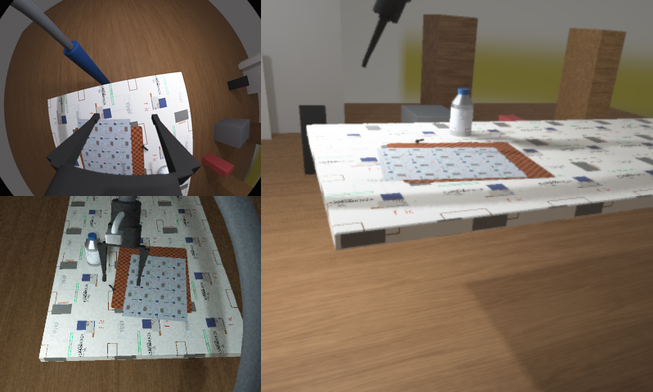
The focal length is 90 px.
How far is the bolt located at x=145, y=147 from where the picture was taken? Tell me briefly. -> Roughly 30.8 cm from the viewpoint.
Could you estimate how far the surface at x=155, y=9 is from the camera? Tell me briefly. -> It's about 123.7 cm away.
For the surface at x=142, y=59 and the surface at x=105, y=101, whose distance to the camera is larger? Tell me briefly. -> Farther: the surface at x=142, y=59
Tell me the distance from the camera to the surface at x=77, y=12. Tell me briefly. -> Around 128.6 cm.
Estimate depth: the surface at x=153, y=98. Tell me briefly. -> It's about 33.4 cm away.
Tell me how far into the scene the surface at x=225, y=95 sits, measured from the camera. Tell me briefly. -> The surface at x=225, y=95 sits about 103.8 cm away.
